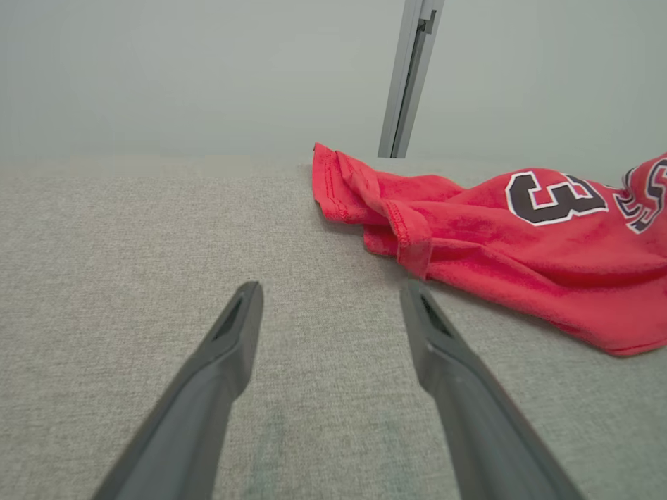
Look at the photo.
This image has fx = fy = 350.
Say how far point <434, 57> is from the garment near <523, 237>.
About 20.9 inches.
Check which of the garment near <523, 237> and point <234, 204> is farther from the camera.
Point <234, 204>.
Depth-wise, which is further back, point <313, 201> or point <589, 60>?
Point <589, 60>.
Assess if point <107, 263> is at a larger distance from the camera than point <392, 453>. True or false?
True.
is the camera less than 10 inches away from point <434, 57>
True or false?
False.
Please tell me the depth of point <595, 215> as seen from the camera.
About 9.2 inches.
